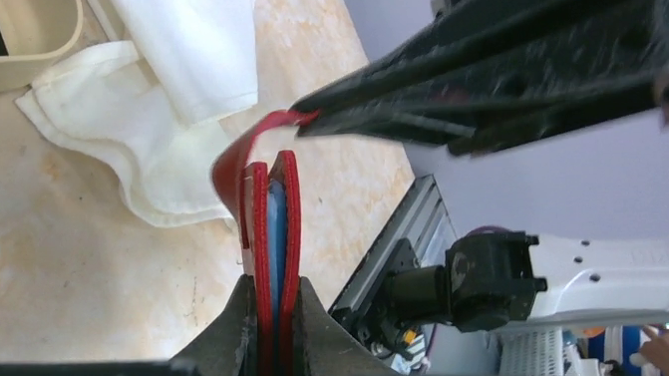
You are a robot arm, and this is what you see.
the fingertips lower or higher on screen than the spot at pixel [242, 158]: Lower
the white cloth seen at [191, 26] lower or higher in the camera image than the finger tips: Higher
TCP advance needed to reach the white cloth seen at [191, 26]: 0.213 m
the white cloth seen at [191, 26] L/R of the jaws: Left
